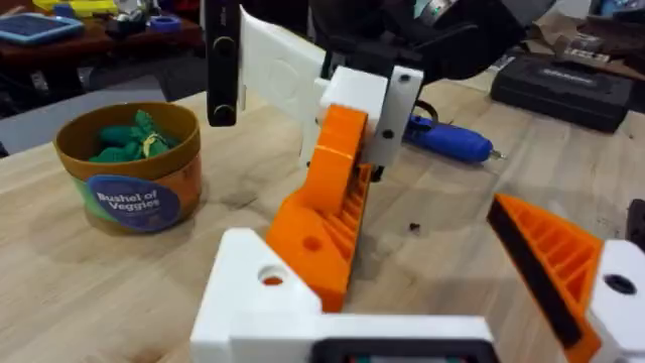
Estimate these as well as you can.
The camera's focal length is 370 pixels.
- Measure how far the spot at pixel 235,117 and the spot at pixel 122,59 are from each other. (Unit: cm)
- approx 154.8cm
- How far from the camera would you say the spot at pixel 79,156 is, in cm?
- It's about 35.6cm away.
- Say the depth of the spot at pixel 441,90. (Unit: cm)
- The camera is 78.2cm from the spot at pixel 441,90.
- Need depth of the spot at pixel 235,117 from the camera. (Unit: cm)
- 32.9cm or so.
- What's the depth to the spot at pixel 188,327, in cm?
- Close to 30.2cm.
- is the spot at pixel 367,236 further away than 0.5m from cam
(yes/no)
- No
